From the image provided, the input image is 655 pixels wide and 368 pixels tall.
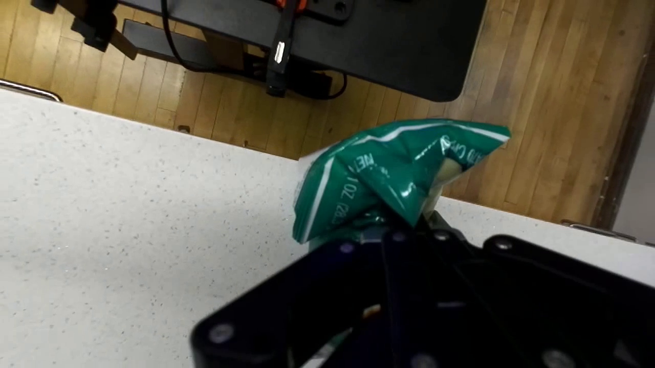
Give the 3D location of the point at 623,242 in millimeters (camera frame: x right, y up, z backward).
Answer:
(381, -75, -489)

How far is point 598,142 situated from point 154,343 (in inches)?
63.03

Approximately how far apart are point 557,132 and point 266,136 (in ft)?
3.44

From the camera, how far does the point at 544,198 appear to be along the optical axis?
138.4 centimetres

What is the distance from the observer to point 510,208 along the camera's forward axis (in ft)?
4.45

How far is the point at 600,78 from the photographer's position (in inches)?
54.68

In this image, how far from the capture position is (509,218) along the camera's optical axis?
0.45 m

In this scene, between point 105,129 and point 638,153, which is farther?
point 638,153

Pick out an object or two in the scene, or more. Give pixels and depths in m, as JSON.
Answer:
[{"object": "packet", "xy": [389, 171], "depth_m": 0.134}]

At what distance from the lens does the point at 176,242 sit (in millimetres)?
374

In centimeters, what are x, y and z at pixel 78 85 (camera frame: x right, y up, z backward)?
(-70.4, 28.0, -104.9)

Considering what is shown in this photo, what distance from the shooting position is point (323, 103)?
1184 mm

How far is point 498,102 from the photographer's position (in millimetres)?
1314

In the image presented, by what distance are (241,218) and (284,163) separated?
7.2cm

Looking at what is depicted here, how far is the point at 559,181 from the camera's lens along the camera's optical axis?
4.563 feet

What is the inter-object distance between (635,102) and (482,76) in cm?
64.1
